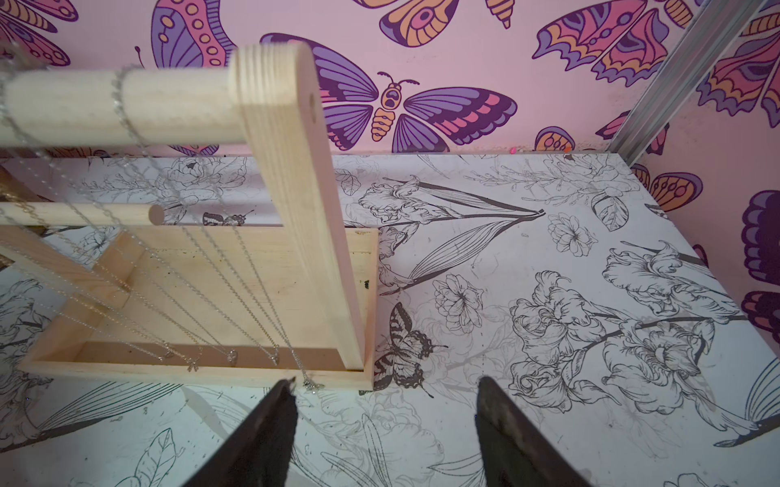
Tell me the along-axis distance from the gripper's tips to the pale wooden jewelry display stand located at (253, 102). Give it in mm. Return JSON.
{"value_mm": 6}
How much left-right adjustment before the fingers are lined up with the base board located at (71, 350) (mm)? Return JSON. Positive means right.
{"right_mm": -309}
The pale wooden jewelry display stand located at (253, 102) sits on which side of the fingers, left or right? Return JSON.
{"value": "left"}
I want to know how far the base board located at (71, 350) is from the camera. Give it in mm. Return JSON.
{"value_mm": 270}
